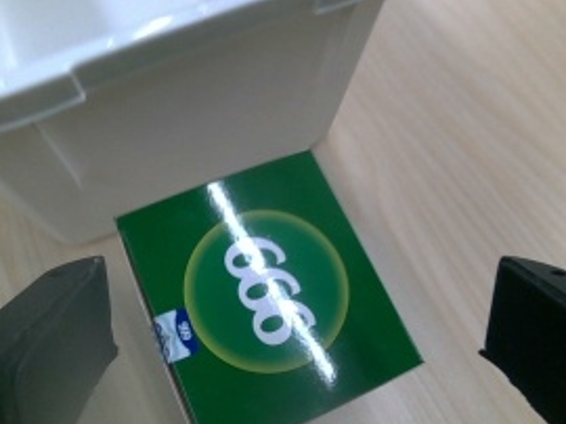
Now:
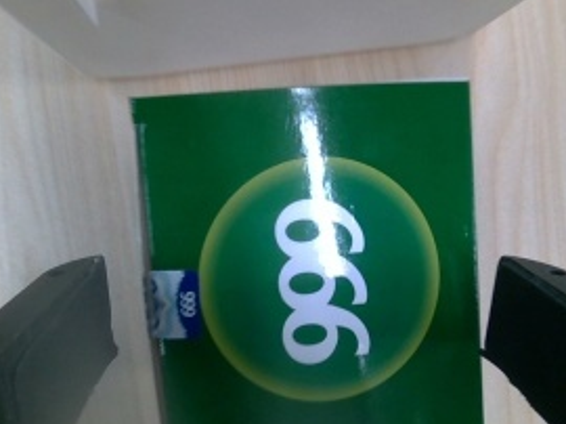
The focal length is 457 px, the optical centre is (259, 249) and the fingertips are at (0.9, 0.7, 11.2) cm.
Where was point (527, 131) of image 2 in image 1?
[393, 184]
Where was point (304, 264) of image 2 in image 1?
[252, 280]
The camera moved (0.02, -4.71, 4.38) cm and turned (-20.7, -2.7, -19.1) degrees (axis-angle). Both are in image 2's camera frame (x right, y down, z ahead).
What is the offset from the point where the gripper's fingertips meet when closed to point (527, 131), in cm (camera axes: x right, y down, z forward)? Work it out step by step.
In image 1: (393, 184)
Lens distortion: small
With the camera's turn undone = (393, 184) rotated by (20.7, 2.7, 19.1) degrees = (478, 60)
Disparity in y = 60 − 131 = -71 px
Pixels from centre = 60 − 249 = -189 px
Depth = (focal length × move down − pixels from centre × move ahead) ÷ disparity = (457 × (-4.71) − (-189) × 4.38) ÷ (-71) = (-2152.47 − (-827.82)) ÷ (-71) = -1324.65 ÷ (-71) = 18.7 cm
Right of the camera = (x − centre x) × depth ÷ focal length = (527 − 259) × 18.7 ÷ 457 = 11.0 cm
Down from the camera = (y − centre y) × depth ÷ focal length = (131 − 249) × 18.7 ÷ 457 = -4.8 cm
Offset = (right, down, depth) − fingertips = (11.0, -4.8, 18.7) − (0.9, 0.7, 11.2) = (10.1, -5.5, 7.5) cm
Is that point where the fingertips would close? no
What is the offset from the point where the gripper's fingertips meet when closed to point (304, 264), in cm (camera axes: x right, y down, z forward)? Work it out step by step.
In image 1: (252, 280)
Lens distortion: small
With the camera's turn undone = (252, 280) rotated by (20.7, 2.7, 19.1) degrees = (292, 113)
Disparity in y = 113 − 264 = -151 px
Pixels from centre = 113 − 249 = -136 px
Depth = (focal length × move down − pixels from centre × move ahead) ÷ disparity = (457 × (-4.71) − (-136) × 4.38) ÷ (-151) = (-2152.47 − (-595.68)) ÷ (-151) = -1556.79 ÷ (-151) = 10.3 cm
Right of the camera = (x − centre x) × depth ÷ focal length = (304 − 259) × 10.3 ÷ 457 = 1.0 cm
Down from the camera = (y − centre y) × depth ÷ focal length = (264 − 249) × 10.3 ÷ 457 = 0.3 cm
Offset = (right, down, depth) − fingertips = (1.0, 0.3, 10.3) − (0.9, 0.7, 11.2) = (0.1, -0.4, -0.9) cm
Is that point where the fingertips would close? yes
